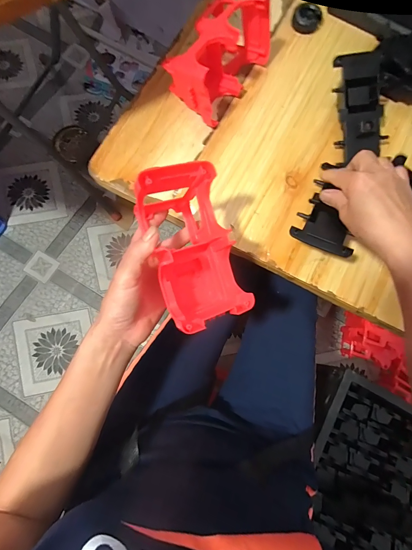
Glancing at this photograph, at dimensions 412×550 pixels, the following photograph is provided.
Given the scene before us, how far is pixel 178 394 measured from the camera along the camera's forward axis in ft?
1.338

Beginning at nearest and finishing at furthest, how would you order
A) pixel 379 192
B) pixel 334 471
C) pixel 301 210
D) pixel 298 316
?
pixel 379 192, pixel 301 210, pixel 298 316, pixel 334 471

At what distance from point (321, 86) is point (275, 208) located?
0.211 meters

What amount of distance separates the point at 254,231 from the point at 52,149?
86.6 cm

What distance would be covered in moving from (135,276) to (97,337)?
7.4 cm

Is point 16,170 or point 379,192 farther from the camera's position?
point 16,170

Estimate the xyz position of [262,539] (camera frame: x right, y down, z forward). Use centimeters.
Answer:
(4.1, 19.1, 20.5)

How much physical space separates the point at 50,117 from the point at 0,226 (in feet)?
1.568

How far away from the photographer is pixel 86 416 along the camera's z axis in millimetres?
294

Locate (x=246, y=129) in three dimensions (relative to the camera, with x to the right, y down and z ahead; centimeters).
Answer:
(5.9, -21.3, 41.7)

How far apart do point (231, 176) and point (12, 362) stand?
2.795 ft

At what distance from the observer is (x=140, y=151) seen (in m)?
0.411

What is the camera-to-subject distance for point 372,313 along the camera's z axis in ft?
1.177

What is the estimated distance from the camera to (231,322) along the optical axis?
1.528 feet

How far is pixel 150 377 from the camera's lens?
0.418 m

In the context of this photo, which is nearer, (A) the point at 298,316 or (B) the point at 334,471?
(A) the point at 298,316

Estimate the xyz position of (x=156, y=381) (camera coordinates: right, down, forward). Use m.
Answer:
(-0.072, 0.154, 0.412)

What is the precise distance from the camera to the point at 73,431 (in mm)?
289

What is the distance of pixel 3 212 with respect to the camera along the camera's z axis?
97.6 cm

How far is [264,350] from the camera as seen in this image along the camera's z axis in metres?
0.454

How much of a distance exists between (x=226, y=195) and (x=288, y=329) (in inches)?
8.83

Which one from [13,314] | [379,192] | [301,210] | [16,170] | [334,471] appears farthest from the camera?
[16,170]
